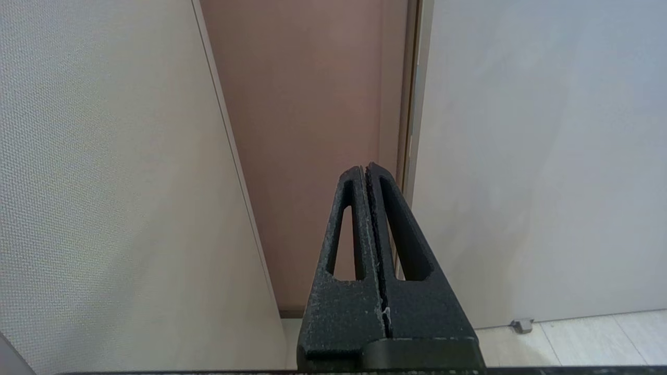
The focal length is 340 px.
1. Depth of the doorstop located at 521,324 from the viewer?
Options: 846 mm | 3874 mm | 2332 mm | 1404 mm
846 mm
2. Looking at this photo, what's the depth of the spot at pixel 176,271?
Options: 122 mm | 207 mm | 351 mm
351 mm
3. Tell me the distance from the viewpoint to the spot at pixel 137,65.
Options: 295 mm | 619 mm | 141 mm | 67 mm
295 mm
4. Hey, which is nearer the camera, the spot at pixel 563,194 or the spot at pixel 485,317?
Options: the spot at pixel 563,194 | the spot at pixel 485,317
the spot at pixel 563,194
5. Give me the depth of the spot at pixel 21,325.
Options: 117 mm | 188 mm
188 mm
6. Give me the range from the camera to the spot at pixel 546,330.
Options: 582 mm | 848 mm
848 mm
7. Depth of the spot at pixel 95,200 from the viewer?
Options: 242 mm | 117 mm
242 mm
8. Tell me the distance between the doorstop located at 521,324 and the spot at pixel 137,65.
Options: 958 mm | 1986 mm | 1379 mm | 666 mm
958 mm
